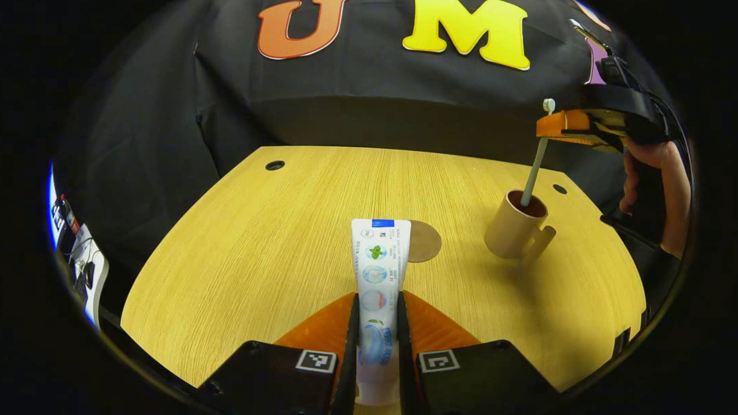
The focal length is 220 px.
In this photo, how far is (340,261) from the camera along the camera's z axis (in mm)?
285

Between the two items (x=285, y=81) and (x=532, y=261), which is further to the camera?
(x=285, y=81)

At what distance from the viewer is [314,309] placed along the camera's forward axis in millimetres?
226

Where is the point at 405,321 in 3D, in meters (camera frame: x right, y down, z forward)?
(0.019, 0.071, 0.104)

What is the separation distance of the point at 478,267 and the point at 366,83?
525 mm

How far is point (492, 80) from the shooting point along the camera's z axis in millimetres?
411

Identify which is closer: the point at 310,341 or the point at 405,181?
the point at 310,341

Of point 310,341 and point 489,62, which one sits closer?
point 310,341

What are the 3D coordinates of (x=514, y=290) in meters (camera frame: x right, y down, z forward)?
(0.197, 0.129, 0.228)

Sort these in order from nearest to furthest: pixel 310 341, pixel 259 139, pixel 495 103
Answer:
pixel 310 341
pixel 495 103
pixel 259 139

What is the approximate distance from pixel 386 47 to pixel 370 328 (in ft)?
2.022

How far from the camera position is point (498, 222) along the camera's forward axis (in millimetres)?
276

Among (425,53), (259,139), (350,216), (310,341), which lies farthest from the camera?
(259,139)

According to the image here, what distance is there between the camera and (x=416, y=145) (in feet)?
1.891

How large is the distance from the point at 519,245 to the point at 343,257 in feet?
0.837

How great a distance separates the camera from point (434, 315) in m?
0.108

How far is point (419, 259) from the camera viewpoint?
11.21 inches

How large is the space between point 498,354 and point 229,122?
2.678 feet

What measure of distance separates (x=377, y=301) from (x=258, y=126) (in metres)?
0.667

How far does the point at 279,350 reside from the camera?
0.066 meters

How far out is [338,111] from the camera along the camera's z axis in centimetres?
52.9

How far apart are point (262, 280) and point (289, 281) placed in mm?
39

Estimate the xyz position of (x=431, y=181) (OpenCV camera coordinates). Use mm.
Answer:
(134, -65, 452)
